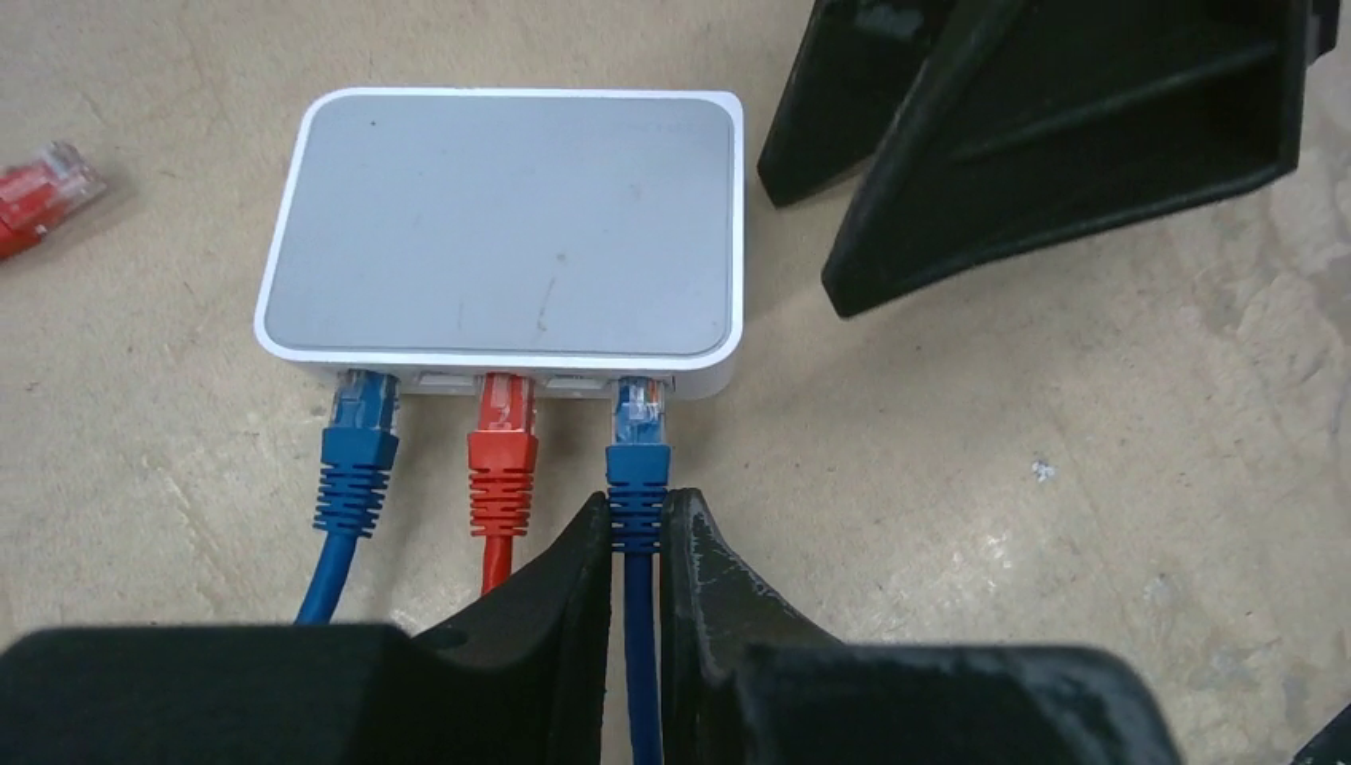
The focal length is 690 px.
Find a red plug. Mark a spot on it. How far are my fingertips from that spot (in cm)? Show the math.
Where the fingertips would meet: pixel (649, 501), depth: about 14.8 cm
Red plug: pixel (504, 445), depth: about 13.9 cm
Ahead = object depth - fingertip depth = 13.9 - 14.8 = -0.9 cm
Right of the fingertips: about -2.9 cm
Down from the fingertips: about -1.3 cm
Total distance = sqrt(ahead^2 + right^2 + down^2) = sqrt((-0.9)^2 + (-2.9)^2 + (-1.3)^2) = 3.3 cm
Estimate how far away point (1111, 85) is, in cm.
11.1
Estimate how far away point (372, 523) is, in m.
0.143
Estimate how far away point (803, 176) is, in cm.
18.8
